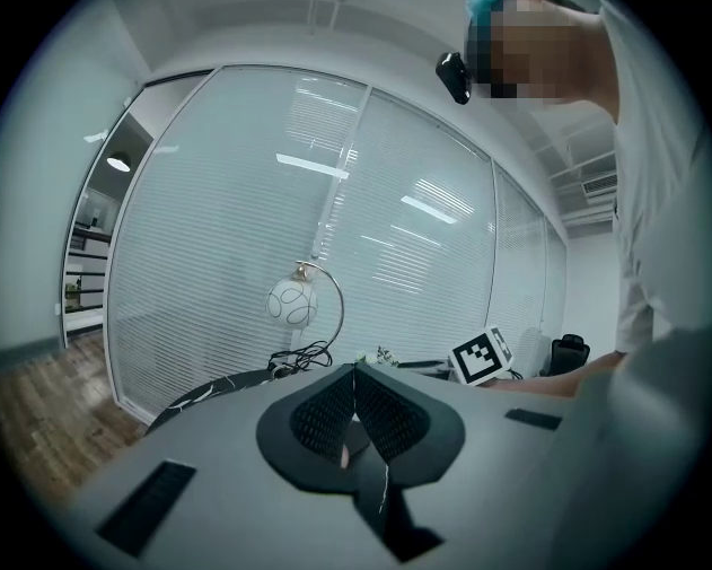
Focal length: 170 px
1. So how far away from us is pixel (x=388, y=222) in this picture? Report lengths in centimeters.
75.8
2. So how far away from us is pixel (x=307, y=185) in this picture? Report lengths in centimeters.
66.4
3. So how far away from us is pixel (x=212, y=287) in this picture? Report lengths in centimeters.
57.7
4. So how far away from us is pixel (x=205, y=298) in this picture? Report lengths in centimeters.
56.9
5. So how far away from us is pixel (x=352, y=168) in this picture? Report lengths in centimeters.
71.2
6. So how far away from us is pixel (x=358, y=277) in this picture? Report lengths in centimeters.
72.8
